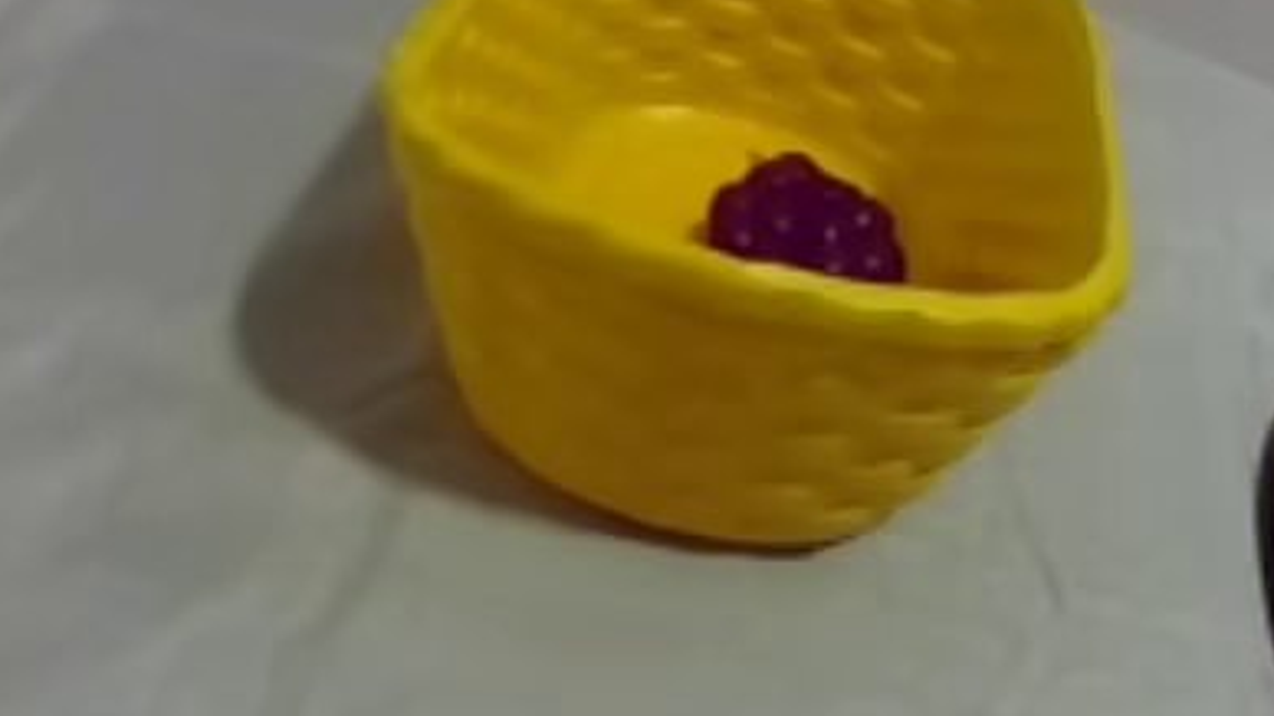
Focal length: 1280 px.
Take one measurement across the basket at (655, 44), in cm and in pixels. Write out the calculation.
True size ≈ 17.6 cm
Opposite edges: (415, 224), (1124, 224)
Size in the image = 1124 - 415 = 709 px
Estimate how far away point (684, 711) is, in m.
0.326
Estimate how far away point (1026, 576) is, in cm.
37.8
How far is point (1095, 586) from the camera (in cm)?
38.0
